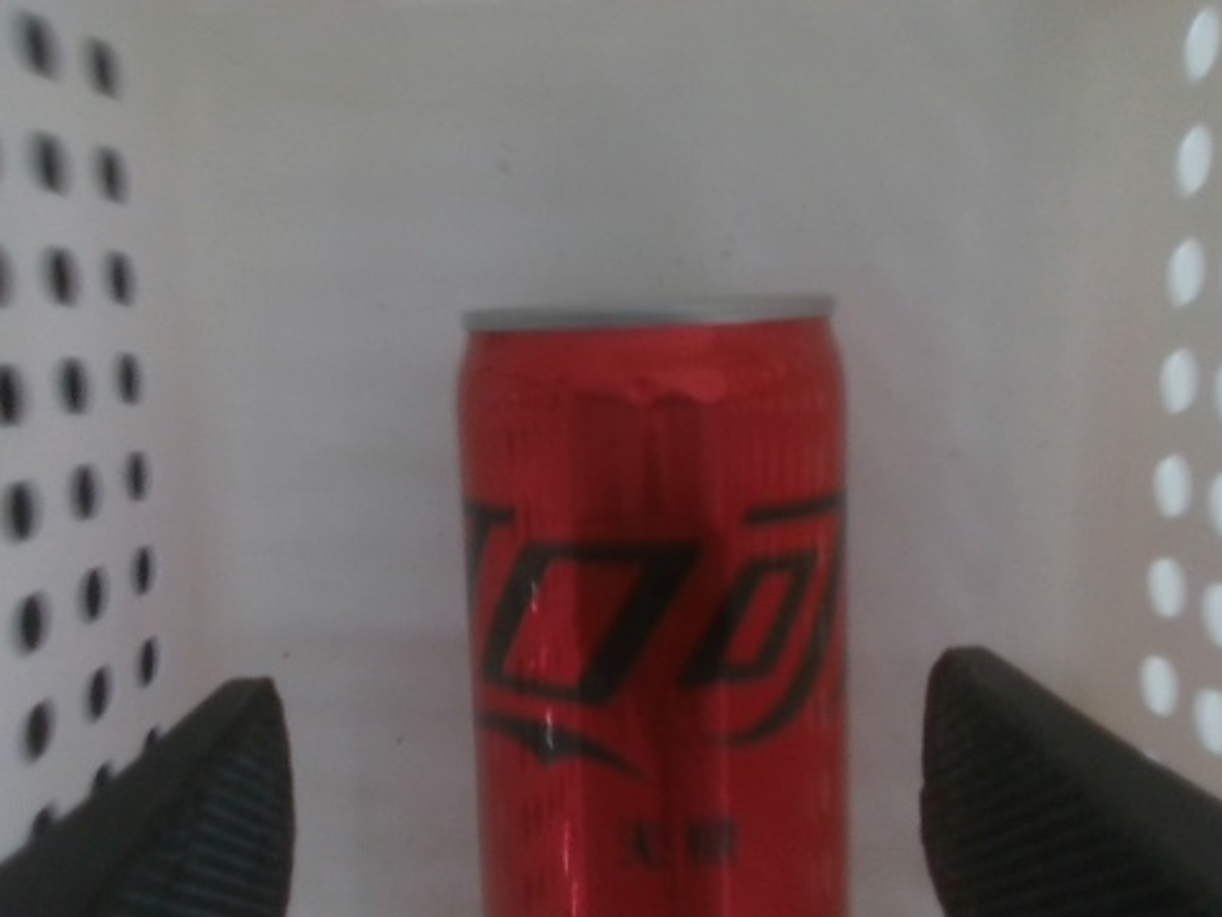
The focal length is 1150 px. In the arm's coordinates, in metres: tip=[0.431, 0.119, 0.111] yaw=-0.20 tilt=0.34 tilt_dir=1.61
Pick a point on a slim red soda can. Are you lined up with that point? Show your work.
Slim red soda can: at (653, 612)
Where the gripper would land: (638, 668)
Offset right in the image: about 0.002 m
Offset up in the image: about 0.007 m
Image right, in the arm's axes = (cos(yaw), sin(yaw)) = (cos(-0.20), sin(-0.20)) = (0.980, -0.199)
Image up, in the arm's axes = (-sin(yaw), cos(yaw)) = (0.199, 0.980)
Move = offset right * image right + offset up * image up = 0.002 * (0.980, -0.199) + 0.007 * (0.199, 0.980) = (0.003, 0.006) m
Target = tip + move = (0.431, 0.119) + (0.003, 0.006) = (0.434, 0.125) m
Distance to move = sqrt(0.003^2 + 0.006^2) = 0.007 m
Lined up (within 0.02 m)? 0.007 < 0.02, so yes
